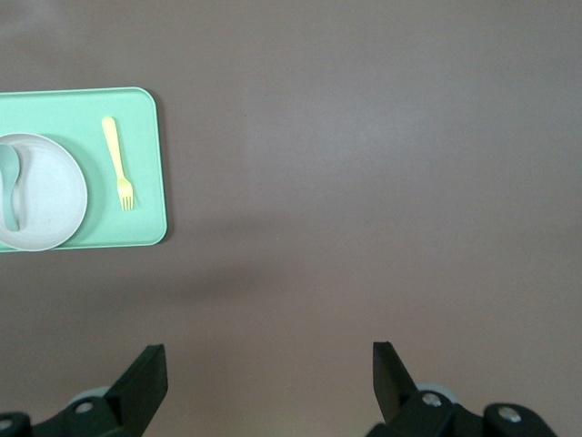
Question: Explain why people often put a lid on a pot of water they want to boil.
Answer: A lid traps heat and steam, so the water boils sooner.

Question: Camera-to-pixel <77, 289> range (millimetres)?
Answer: 630 mm.

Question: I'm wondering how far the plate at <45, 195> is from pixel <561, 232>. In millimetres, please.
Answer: 903 mm.

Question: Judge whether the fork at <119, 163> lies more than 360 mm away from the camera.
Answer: Yes.

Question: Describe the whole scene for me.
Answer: A mint green tray sits at the left on a plain grey-brown surface, holding a white round dish with a pale blue-green utensil in it and a yellow fork beside it. Two black gripper fingers reach in from the bottom, and the rest of the surface is empty.

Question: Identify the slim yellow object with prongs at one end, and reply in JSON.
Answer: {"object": "fork"}

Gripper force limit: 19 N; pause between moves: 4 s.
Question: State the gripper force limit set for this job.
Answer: The gripper force limit is 19 N.

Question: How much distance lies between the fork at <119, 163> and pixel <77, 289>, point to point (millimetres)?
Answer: 242 mm.

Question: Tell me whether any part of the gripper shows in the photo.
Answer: Yes, two black gripper fingers show along the bottom edge.

